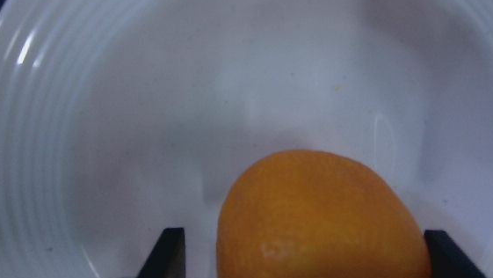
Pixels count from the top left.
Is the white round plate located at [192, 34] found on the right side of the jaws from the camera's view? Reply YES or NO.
NO.
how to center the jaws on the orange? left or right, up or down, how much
0.001 meters right, 0.029 meters up.
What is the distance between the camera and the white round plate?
0.135 meters.
